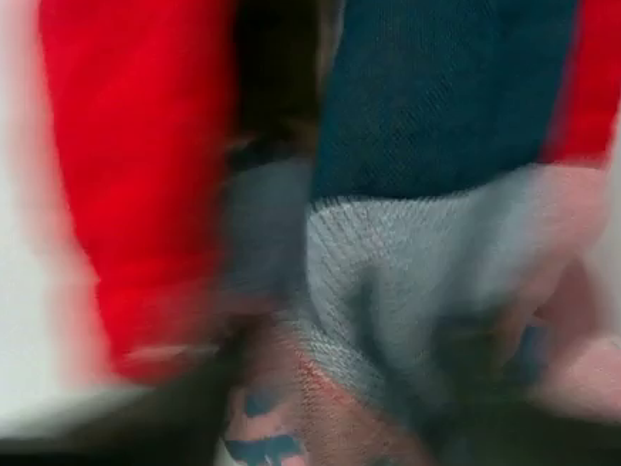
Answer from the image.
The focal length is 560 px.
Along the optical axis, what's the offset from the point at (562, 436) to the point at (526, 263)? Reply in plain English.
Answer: 47 mm more distance.
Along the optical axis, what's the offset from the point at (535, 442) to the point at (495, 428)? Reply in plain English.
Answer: 21 mm more distance.
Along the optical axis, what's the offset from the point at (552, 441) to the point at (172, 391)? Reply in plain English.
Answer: 35 mm more distance.
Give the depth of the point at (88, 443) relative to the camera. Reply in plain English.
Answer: About 70 mm from the camera.
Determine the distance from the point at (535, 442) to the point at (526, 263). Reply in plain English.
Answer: Just about 52 mm.
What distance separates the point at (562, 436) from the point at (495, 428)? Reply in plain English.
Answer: They're about 24 mm apart.
